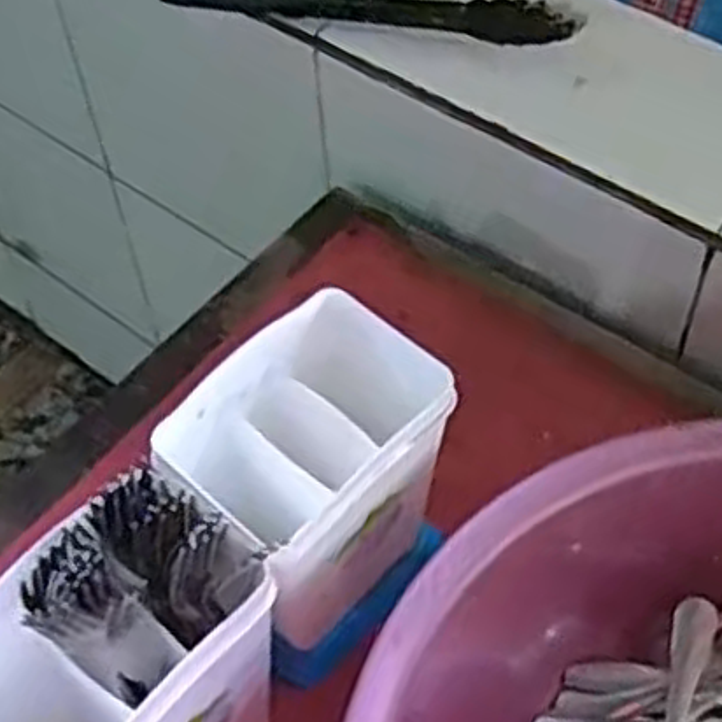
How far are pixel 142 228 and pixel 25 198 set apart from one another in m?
0.29

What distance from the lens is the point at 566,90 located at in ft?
2.38

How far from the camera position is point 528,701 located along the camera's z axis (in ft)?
1.89

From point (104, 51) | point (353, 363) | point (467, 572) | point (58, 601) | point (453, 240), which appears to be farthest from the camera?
point (104, 51)

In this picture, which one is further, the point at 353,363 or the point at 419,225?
the point at 419,225

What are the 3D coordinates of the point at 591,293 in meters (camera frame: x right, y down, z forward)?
(0.154, -0.045, 0.761)

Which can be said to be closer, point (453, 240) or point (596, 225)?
point (596, 225)

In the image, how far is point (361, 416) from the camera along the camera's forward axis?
22.44 inches

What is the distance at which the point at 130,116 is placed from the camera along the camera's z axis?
103.0cm

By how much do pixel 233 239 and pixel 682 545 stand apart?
0.58m

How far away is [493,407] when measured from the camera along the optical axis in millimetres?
717

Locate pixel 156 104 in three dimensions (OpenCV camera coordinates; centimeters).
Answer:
(-18.4, -23.1, 101.7)

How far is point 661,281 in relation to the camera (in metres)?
0.71

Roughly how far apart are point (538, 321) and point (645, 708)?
27.2 centimetres

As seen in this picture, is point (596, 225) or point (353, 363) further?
point (596, 225)

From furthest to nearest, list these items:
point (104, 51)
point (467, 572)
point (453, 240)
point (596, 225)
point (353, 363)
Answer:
point (104, 51) → point (453, 240) → point (596, 225) → point (353, 363) → point (467, 572)

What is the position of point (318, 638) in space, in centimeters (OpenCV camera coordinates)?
(-2.3, 14.6, 60.1)

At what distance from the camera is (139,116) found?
3.374ft

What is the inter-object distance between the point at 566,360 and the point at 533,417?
0.06m

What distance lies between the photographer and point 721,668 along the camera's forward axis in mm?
574

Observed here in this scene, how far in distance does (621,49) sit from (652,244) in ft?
0.42

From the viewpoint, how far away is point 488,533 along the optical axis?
518mm

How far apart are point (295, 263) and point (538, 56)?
0.699 feet
